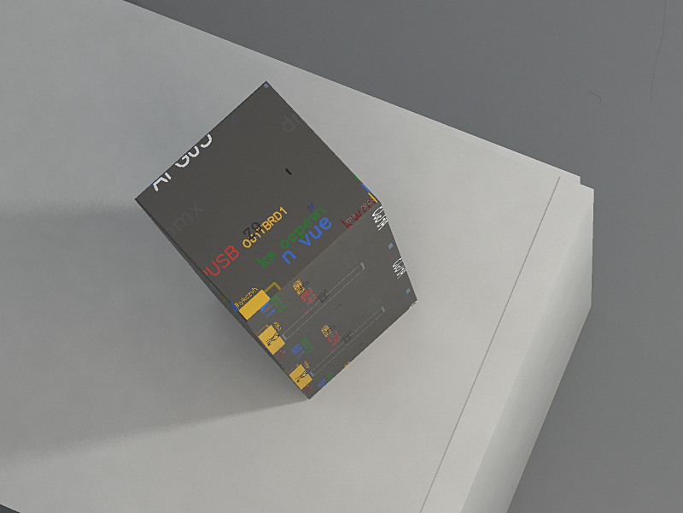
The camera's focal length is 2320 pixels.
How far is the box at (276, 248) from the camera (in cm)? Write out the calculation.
Physical size ≈ 7.7 cm
Edges: (220, 300), (356, 177)
Apparent size = √((356 - 220)² + (300 - 177)²) = 183 px
Depth = focal length · physical size / apparent size = 2320 · 7.7 / 183 = 97.6 cm
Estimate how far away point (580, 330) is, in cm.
143.2
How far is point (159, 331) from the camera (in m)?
1.137
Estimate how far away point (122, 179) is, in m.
1.154
